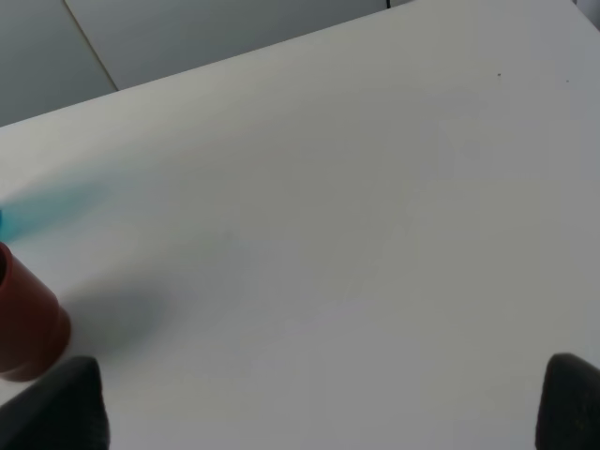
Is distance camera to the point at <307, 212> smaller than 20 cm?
no
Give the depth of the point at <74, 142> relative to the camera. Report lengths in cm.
57.3 cm
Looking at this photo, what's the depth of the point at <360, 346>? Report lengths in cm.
37.9 cm
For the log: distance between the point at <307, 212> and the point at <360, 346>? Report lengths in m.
0.126 m
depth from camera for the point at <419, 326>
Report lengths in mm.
377 mm
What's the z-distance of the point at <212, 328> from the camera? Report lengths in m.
0.415 m
